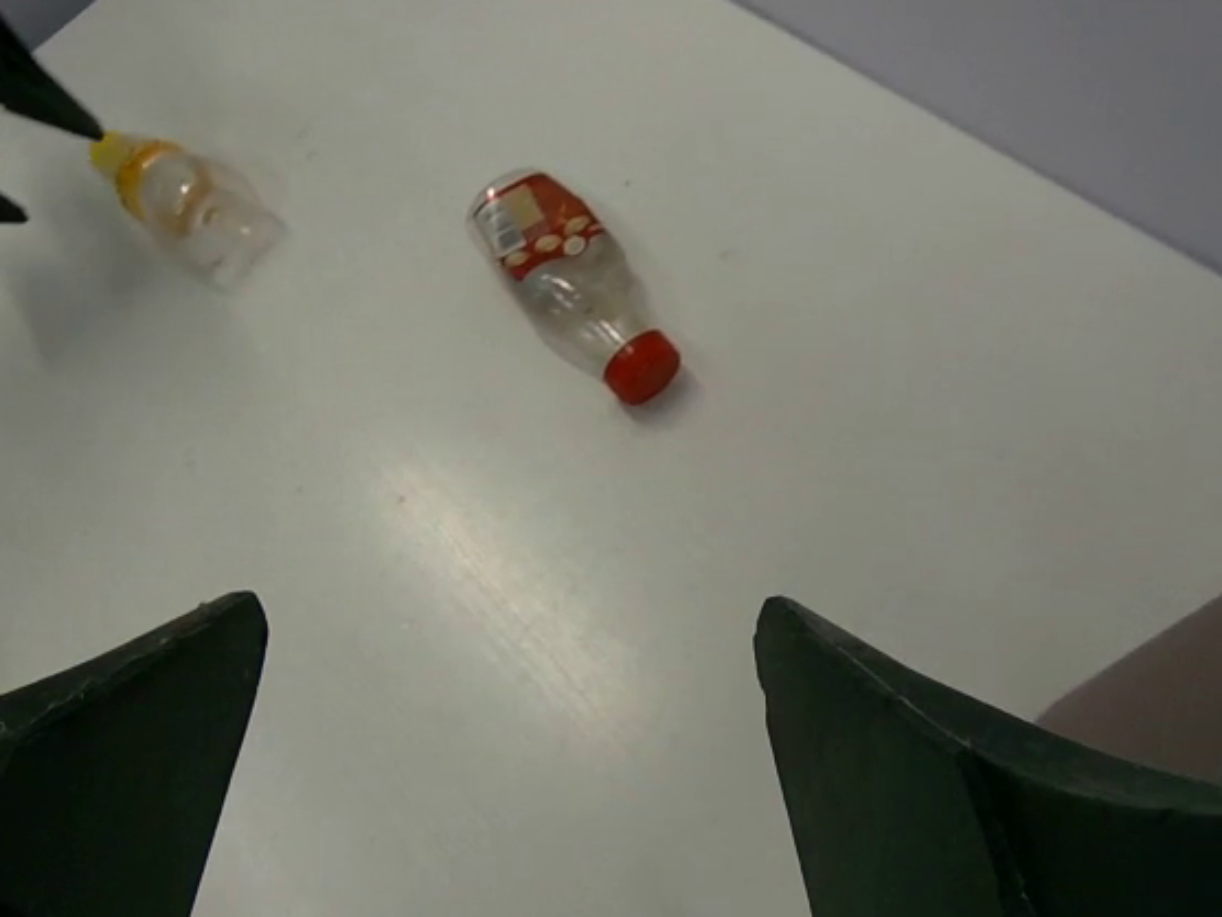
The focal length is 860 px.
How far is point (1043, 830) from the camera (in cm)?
6.4
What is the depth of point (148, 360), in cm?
55.8
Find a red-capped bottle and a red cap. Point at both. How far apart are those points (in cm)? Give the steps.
Red-capped bottle: pixel (556, 253), depth ≈ 46.5 cm
Red cap: pixel (643, 367), depth ≈ 43.9 cm
Gap across the image ≈ 7.9 cm
Depth gap = 46.5 - 43.9 = 2.6 cm
Distance = √(gap across the image² + depth gap²) = √(7.9² + 2.6²) = 8.3 cm
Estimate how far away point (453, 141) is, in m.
0.566
